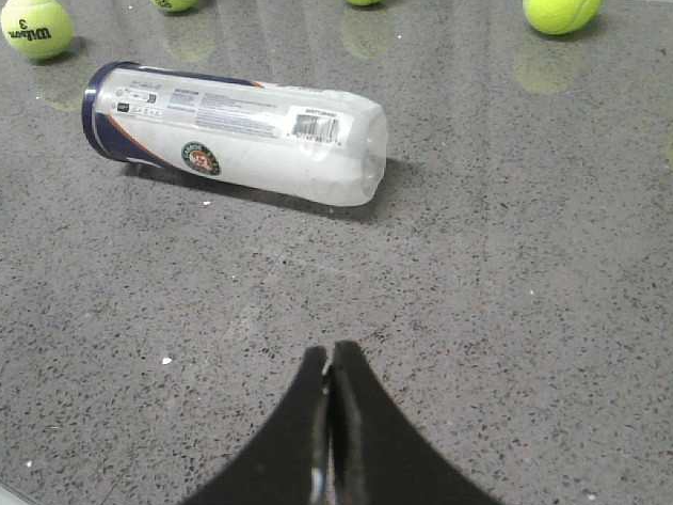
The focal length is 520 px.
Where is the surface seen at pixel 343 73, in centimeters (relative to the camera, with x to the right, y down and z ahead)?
(0.7, -17.1, 50.0)

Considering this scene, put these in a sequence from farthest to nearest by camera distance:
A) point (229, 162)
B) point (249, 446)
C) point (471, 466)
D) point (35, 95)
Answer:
1. point (35, 95)
2. point (229, 162)
3. point (471, 466)
4. point (249, 446)

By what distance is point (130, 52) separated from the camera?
1.876 feet

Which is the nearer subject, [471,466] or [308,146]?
[471,466]

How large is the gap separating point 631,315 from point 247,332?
211mm

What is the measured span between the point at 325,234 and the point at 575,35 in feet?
1.13

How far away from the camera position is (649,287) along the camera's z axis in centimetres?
29.9

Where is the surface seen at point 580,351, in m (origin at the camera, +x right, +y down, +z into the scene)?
(0.126, 0.051, 0.276)

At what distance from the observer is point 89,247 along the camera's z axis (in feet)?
1.19

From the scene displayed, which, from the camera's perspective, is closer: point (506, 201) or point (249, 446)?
point (249, 446)

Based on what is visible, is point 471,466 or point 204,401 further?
point 204,401

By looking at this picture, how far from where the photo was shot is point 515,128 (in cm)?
41.4

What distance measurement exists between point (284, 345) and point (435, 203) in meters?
0.15

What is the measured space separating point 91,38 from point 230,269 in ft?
1.41

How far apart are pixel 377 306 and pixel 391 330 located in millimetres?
18

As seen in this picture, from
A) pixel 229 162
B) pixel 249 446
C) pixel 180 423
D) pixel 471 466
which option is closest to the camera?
pixel 249 446

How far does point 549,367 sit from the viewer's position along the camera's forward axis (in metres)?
0.27

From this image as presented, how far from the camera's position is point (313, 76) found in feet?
1.65

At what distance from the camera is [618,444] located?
9.55 inches

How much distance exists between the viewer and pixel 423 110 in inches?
17.46

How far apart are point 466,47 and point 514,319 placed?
12.76 inches

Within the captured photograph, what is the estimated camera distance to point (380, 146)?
34.1 centimetres

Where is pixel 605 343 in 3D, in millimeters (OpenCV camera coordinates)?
(140, 47, 278)
